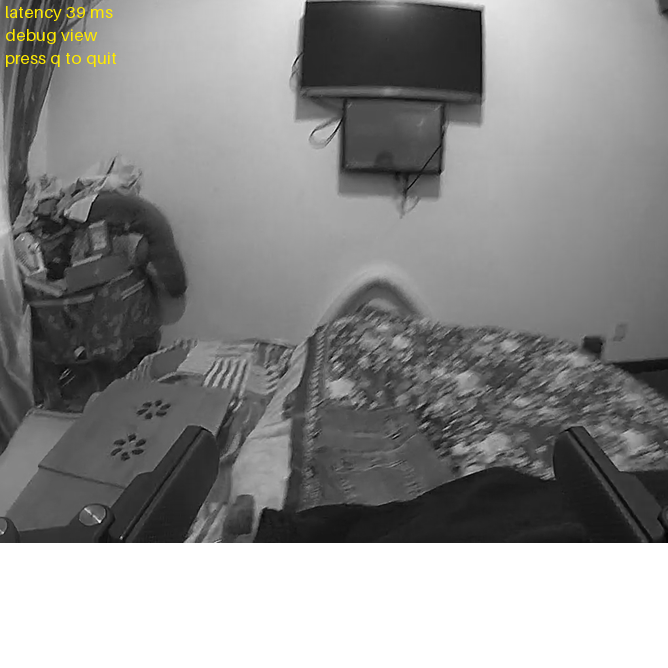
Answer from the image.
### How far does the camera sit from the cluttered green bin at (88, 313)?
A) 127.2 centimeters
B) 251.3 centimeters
A)

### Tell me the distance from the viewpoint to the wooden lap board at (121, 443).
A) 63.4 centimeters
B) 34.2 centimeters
A)

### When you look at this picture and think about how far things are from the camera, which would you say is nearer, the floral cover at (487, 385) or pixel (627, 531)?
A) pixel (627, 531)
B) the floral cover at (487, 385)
A)

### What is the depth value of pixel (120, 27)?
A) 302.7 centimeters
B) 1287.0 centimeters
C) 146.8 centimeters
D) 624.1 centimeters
C)

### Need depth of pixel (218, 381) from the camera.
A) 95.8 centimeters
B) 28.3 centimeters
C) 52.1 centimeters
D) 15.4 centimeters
A)

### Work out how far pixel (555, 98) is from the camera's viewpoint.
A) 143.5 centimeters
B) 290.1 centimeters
A)

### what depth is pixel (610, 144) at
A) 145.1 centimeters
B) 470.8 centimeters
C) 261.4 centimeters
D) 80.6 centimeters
A)

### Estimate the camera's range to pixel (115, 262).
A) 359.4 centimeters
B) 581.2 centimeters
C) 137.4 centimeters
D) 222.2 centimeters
C)

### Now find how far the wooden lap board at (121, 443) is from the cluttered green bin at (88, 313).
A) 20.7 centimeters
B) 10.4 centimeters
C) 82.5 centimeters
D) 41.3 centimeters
C)

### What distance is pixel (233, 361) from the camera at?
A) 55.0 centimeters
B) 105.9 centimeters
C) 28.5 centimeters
B)

